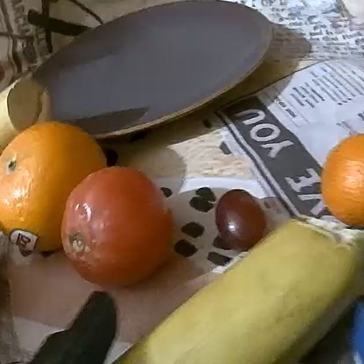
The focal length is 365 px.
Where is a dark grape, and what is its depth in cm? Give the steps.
Position in the image: (239, 219)
Edges: (217, 231), (262, 209)
Span in pixels = √((262 - 217)² + (231 - 209)²) = 50 px
True span ≈ 2.0 cm
Depth = focal length · true span / span in pixels = 365 · 2.0 / 50 = 14.6 cm
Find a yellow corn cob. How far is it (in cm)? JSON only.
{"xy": [225, 360], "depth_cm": 8.9}
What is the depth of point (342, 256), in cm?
10.1
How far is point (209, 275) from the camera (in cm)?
14.3
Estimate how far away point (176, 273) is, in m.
0.146
